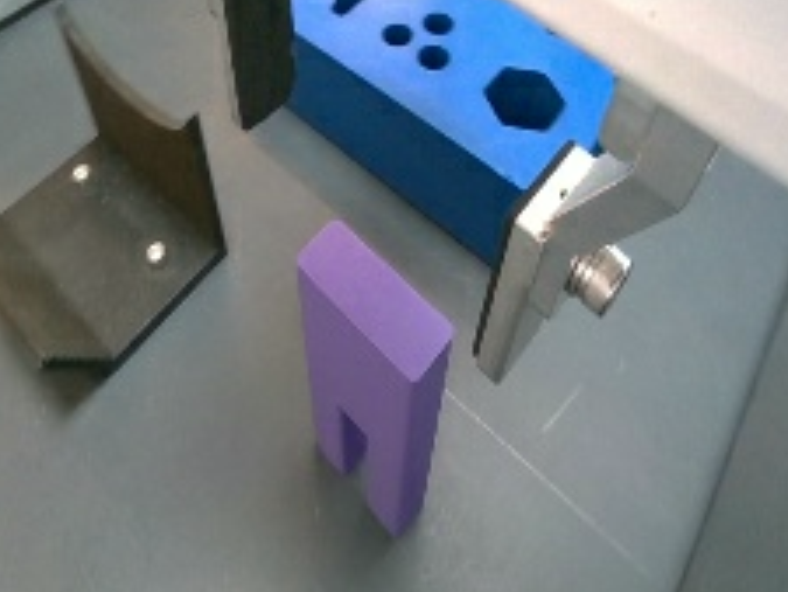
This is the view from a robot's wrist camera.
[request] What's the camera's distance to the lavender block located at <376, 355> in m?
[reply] 0.167 m
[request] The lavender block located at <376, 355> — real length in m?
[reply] 0.100 m
